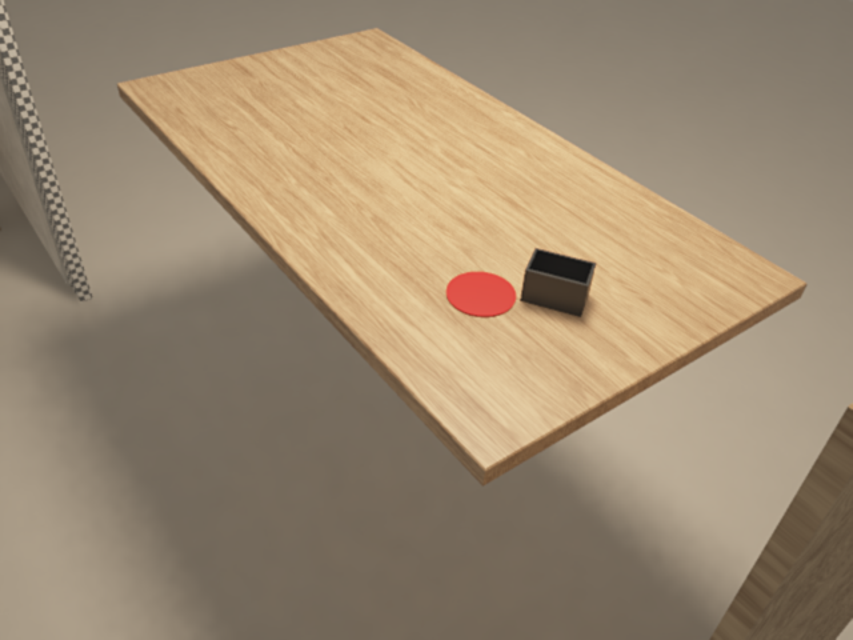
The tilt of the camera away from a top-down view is 49°.
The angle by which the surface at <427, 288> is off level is 0°.
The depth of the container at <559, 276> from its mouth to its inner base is 49 millimetres.
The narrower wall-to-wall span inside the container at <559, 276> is 48 millimetres.
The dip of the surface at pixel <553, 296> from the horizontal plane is 90°.
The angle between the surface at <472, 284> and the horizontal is 0°.
